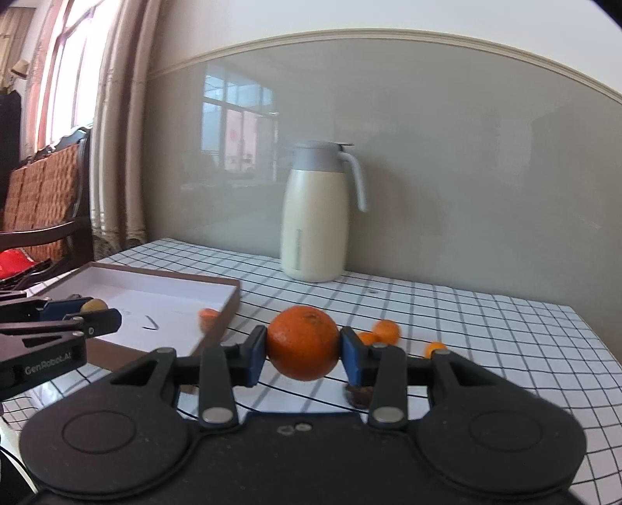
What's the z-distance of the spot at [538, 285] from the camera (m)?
0.508 meters

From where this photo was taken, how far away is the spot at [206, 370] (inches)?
3.0 inches

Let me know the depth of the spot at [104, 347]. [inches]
10.3 inches

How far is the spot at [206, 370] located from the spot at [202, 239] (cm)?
77.9 centimeters

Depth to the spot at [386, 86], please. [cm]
52.3 centimeters

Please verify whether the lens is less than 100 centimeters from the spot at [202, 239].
Yes

